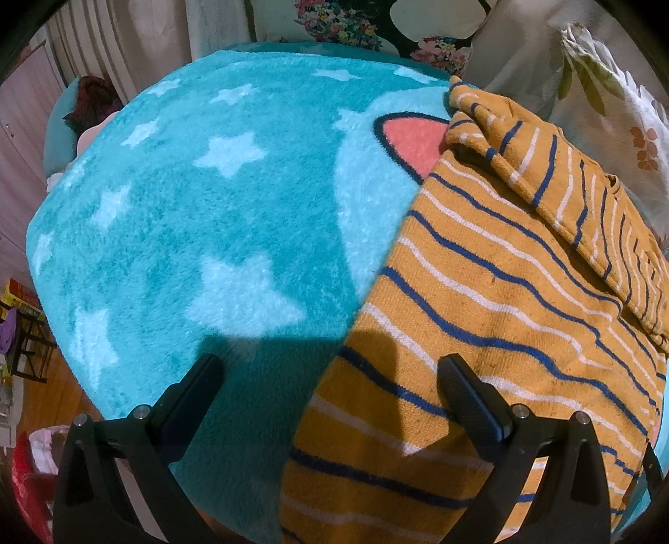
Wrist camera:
Prompt: farther from camera: the turquoise star-patterned blanket @ (200, 234) than point (200, 100)? Write 1 for yes and 0 for no.
Response: 0

Prompt: farther from camera: point (282, 311) than point (437, 455)? Write 1 for yes and 0 for no.
Response: 1

Prompt: farther from camera: point (425, 481) than point (451, 149)? Write 1 for yes and 0 for no.
Response: 0

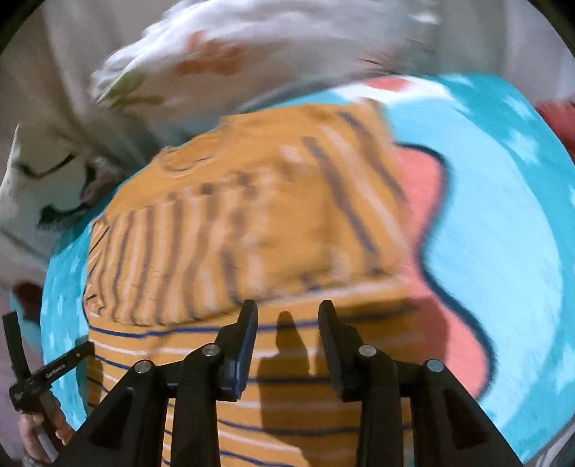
Prompt: farther from camera: the sweater @ (252, 228) than point (251, 321)? Write 1 for yes and 0 for no.
Response: 1

Prompt: farther from camera: point (148, 169) than point (381, 136)? Write 1 for yes and 0 for no.
Response: 1

Prompt: farther from camera: point (337, 294) than point (232, 156)? Write 1 for yes and 0 for no.
Response: 0

